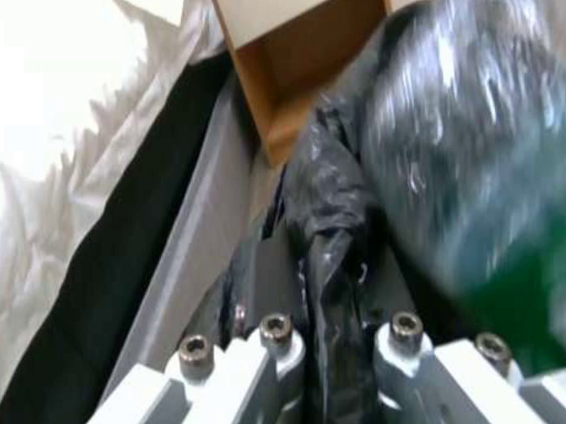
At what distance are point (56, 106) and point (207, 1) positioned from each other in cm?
54.2

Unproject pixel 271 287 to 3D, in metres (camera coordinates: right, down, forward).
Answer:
(-0.003, 0.015, 0.105)

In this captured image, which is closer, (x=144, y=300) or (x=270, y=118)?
(x=144, y=300)

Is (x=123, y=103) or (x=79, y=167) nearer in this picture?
(x=79, y=167)

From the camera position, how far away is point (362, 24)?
123.5cm

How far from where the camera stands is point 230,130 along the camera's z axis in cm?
104.3

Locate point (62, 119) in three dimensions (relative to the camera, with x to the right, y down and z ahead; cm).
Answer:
(-27.3, -8.6, 49.1)

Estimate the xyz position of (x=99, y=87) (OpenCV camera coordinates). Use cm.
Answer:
(-26.2, -13.3, 56.7)

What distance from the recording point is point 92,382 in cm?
51.3

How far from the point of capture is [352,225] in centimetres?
10.8

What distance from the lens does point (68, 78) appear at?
0.519 metres

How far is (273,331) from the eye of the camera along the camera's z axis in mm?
94

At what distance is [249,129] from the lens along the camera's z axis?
1204mm

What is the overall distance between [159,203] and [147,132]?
0.100 meters

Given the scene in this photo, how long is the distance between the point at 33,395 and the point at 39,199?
16.4 centimetres

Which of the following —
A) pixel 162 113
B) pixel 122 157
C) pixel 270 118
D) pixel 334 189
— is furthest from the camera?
pixel 270 118

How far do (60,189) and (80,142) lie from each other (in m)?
0.066

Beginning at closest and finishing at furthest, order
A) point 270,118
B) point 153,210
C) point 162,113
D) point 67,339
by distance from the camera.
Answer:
point 67,339
point 153,210
point 162,113
point 270,118

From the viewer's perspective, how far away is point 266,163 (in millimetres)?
1175

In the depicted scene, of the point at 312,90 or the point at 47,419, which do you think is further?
the point at 312,90

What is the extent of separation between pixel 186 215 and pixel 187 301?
5.91 inches

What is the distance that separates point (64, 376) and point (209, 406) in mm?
492

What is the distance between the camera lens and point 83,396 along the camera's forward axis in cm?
49.7
